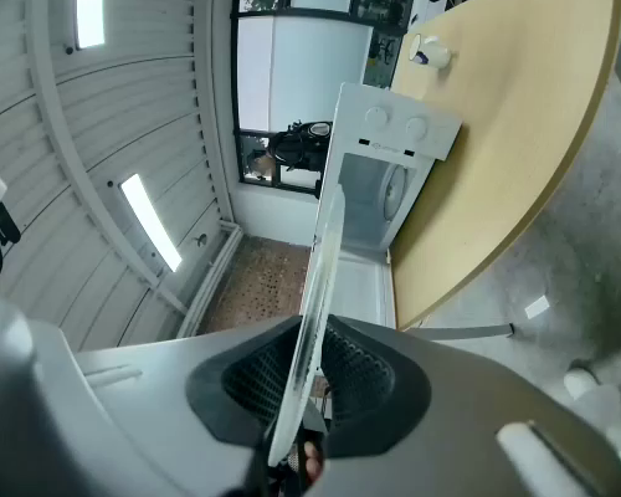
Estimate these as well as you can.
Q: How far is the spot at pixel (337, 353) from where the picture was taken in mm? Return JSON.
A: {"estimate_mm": 92}
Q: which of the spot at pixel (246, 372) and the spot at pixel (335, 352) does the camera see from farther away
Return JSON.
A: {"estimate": "spot at pixel (335, 352)"}
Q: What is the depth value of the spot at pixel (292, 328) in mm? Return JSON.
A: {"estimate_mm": 101}
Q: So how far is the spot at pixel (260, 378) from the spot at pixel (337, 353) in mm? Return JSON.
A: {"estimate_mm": 40}
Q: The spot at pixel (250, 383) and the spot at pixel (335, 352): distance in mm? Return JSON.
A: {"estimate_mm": 45}
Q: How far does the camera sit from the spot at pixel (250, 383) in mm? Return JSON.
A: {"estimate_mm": 71}
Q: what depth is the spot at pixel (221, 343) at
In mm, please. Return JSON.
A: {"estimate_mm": 74}
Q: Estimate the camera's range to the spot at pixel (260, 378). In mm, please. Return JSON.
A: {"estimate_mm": 78}
